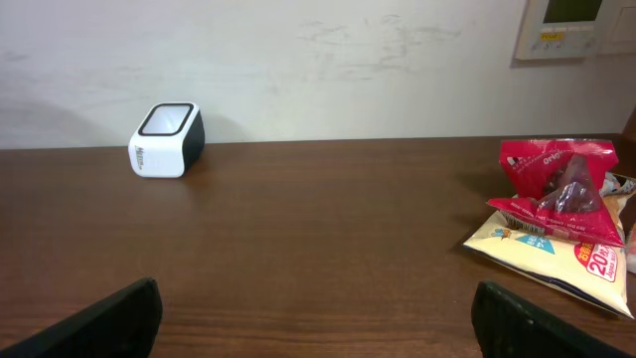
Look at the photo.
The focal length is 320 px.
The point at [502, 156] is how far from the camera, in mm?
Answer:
385 mm.
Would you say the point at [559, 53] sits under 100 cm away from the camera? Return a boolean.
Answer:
True
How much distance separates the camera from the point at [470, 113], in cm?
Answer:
61 cm.
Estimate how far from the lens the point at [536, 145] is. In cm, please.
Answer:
37 cm.
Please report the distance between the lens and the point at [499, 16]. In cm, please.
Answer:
52 cm.
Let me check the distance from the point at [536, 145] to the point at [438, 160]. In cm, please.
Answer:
17 cm.
